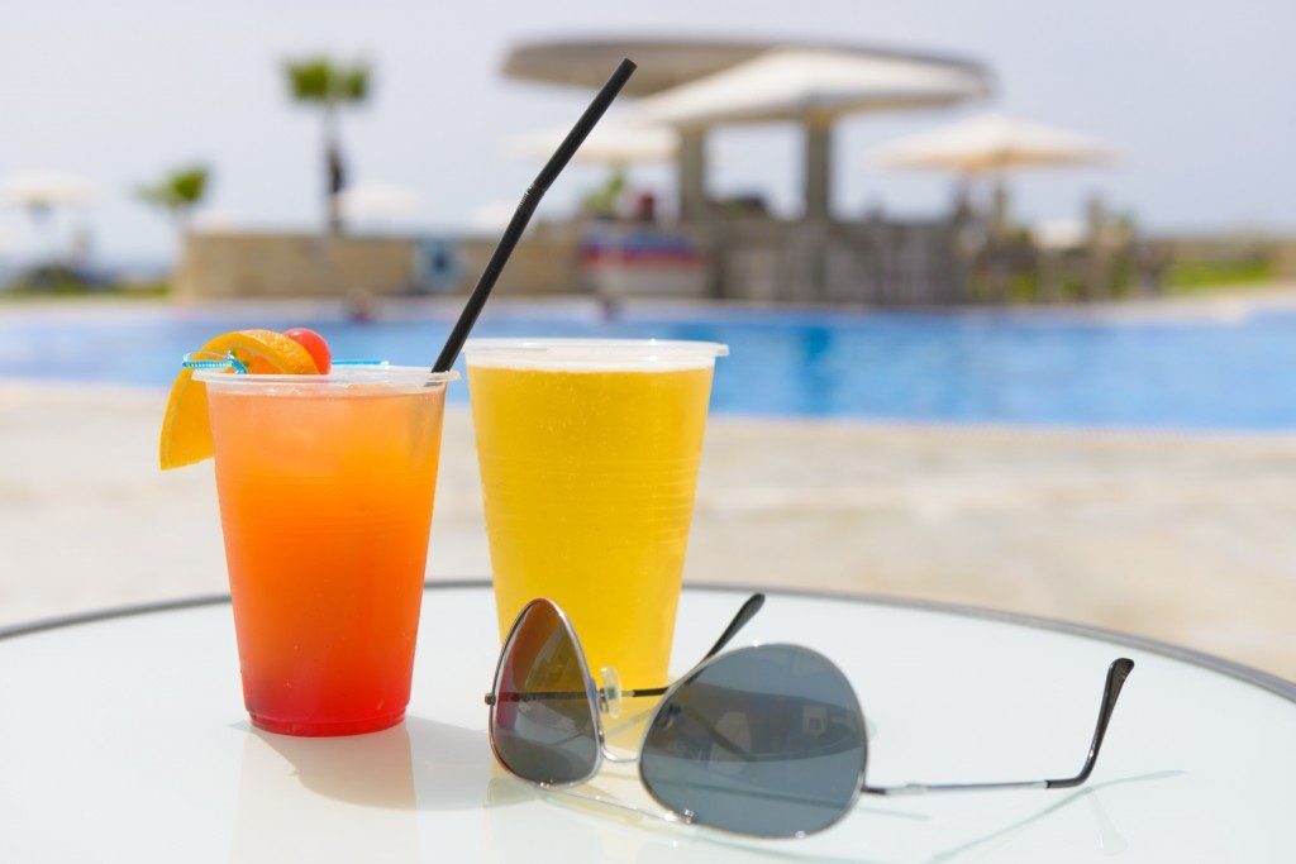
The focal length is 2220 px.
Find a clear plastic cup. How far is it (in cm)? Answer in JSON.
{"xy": [327, 536], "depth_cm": 68.1}
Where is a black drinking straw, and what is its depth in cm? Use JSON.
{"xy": [528, 210], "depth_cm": 66.9}
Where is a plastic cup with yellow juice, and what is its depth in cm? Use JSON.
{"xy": [592, 485], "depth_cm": 70.7}
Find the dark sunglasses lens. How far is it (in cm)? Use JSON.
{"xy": [758, 744], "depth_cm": 60.0}
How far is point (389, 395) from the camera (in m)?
0.684
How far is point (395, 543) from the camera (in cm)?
69.1
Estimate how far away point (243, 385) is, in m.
0.686
